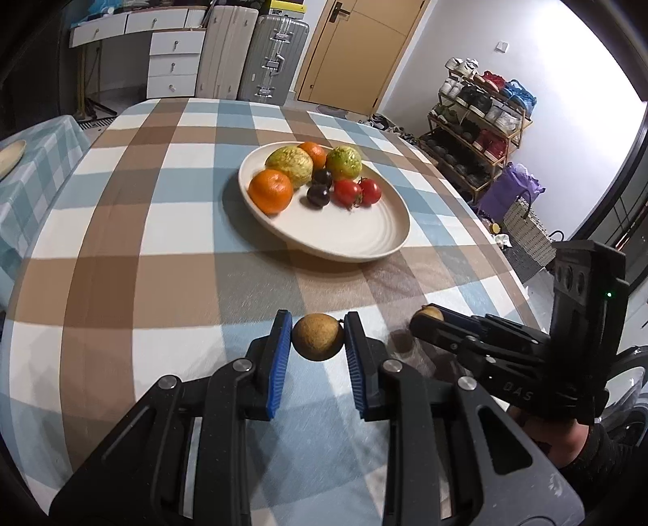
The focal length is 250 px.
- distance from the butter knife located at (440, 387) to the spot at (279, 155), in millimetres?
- No butter knife visible
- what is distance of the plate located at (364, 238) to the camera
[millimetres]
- 263 mm
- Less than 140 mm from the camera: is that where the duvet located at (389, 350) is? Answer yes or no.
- No duvet in view
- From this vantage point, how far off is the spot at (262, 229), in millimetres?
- 229 mm
